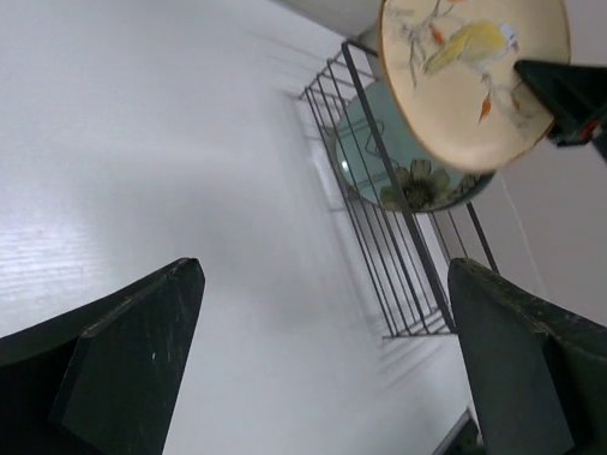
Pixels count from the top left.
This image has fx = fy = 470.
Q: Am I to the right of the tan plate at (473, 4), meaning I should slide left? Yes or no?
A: No.
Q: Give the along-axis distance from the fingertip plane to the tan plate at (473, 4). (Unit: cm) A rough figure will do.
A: About 30 cm, forward only.
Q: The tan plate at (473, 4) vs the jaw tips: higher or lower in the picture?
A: The tan plate at (473, 4) is higher in the picture.
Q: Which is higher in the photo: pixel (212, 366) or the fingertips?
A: In the photo, the fingertips appear higher than pixel (212, 366).
